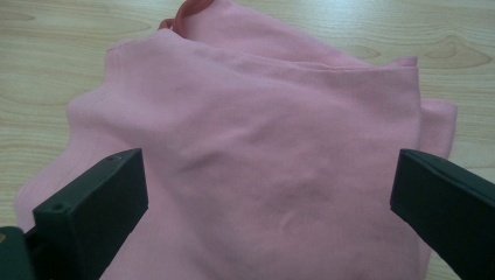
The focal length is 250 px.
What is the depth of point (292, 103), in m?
0.128
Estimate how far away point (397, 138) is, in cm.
12.2
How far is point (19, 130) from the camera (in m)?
0.167
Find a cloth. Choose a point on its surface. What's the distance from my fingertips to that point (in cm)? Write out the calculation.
Where the fingertips would meet: pixel (267, 154), depth ≈ 11.2 cm
Cloth: pixel (263, 152), depth ≈ 11.8 cm
Forward = object depth - fingertip depth = 11.8 - 11.2 = 0.6 cm
Right of the fingertips ≈ -0.1 cm
Down from the fingertips ≈ -0.1 cm
Distance = √(forward² + right² + down²) = √(0.6² + (-0.1)² + (-0.1)²) = 0.6 cm
